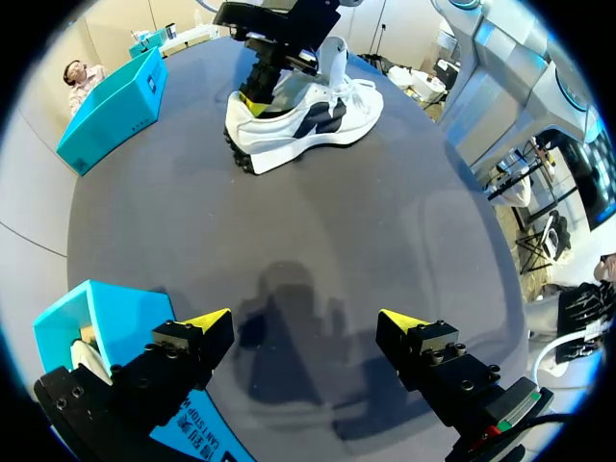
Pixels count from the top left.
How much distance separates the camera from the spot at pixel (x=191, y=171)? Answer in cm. 29.1 centimetres
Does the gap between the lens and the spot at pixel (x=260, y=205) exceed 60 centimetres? nope
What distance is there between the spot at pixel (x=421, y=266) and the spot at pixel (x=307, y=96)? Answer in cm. 29.1 centimetres
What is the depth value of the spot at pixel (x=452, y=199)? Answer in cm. 31.1 centimetres
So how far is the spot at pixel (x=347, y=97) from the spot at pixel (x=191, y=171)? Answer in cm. 28.1 centimetres
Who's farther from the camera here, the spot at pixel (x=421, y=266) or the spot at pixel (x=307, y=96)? the spot at pixel (x=421, y=266)
